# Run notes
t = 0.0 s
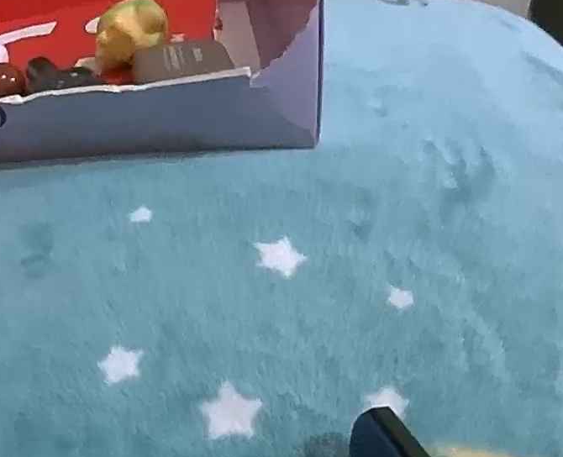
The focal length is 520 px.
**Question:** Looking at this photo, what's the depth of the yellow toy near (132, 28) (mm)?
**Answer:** 243 mm

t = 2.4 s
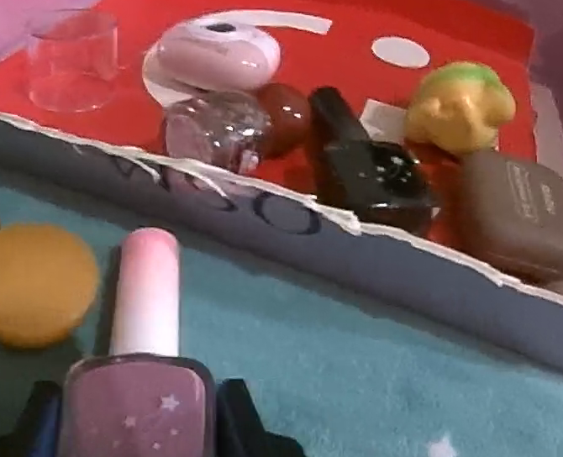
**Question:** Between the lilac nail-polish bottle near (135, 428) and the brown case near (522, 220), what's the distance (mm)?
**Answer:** 135 mm

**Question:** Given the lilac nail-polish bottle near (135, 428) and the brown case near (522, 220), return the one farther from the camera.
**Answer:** the brown case

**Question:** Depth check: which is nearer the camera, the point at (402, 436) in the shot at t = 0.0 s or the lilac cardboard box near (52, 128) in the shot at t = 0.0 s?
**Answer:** the point at (402, 436) in the shot at t = 0.0 s

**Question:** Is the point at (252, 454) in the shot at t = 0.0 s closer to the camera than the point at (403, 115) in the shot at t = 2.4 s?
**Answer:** yes

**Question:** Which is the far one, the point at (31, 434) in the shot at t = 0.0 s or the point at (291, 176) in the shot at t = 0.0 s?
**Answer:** the point at (291, 176) in the shot at t = 0.0 s

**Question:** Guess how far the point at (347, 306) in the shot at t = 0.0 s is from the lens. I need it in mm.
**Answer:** 157 mm

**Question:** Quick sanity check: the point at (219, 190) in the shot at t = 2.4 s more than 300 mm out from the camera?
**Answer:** no

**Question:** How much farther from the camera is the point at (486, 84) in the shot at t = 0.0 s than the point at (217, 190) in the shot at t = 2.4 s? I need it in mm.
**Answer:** 156 mm

